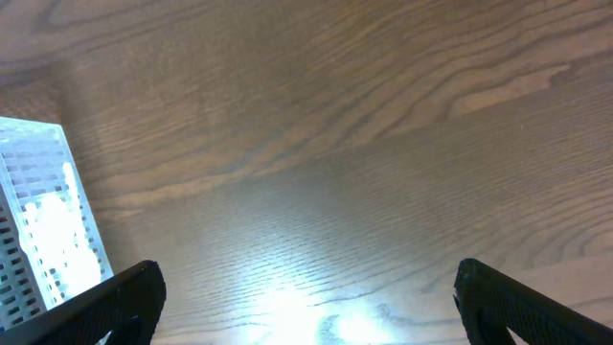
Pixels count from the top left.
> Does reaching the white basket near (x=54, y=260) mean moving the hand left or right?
Looks like left.
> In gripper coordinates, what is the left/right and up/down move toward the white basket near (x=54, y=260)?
Move 10.1 in to the left and 5.6 in down.
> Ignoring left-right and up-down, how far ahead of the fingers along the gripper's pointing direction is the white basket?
Approx. 6.9 in.
